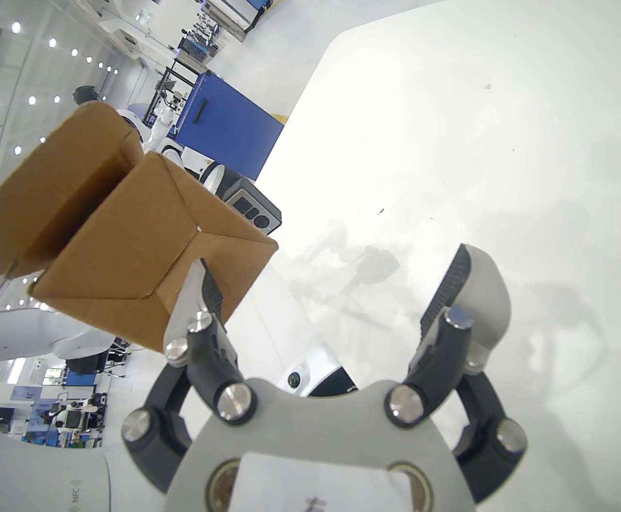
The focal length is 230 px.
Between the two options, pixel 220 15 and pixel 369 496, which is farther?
pixel 220 15

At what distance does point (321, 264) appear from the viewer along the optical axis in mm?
401

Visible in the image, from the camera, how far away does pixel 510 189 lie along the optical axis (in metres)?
0.240

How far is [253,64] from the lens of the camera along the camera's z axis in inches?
157.21

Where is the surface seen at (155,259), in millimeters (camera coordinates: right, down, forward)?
(-81, 6, 114)

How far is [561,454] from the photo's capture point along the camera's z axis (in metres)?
0.158

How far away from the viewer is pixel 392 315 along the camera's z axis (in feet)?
0.945

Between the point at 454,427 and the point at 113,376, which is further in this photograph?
the point at 113,376

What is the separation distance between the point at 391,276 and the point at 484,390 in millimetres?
234

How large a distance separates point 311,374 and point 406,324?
565 millimetres

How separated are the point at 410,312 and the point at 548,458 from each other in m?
0.159

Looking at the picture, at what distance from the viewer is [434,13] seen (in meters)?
0.390

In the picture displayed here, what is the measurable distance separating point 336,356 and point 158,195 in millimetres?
300

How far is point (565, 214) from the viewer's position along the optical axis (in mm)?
203

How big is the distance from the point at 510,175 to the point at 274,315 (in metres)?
1.532

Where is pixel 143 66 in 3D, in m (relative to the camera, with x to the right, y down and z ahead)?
(-3.916, -4.058, 4.829)

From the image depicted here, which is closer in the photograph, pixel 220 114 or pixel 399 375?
pixel 399 375

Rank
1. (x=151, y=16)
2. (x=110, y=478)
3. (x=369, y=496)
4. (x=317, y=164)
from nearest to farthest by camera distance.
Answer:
1. (x=369, y=496)
2. (x=110, y=478)
3. (x=317, y=164)
4. (x=151, y=16)

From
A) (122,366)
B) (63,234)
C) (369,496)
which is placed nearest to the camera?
(369,496)

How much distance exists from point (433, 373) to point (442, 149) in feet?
1.066

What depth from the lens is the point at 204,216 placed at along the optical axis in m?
0.122

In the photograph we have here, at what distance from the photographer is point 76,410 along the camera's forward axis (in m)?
3.387

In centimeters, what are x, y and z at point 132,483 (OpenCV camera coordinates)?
(-24.2, 30.7, 26.6)
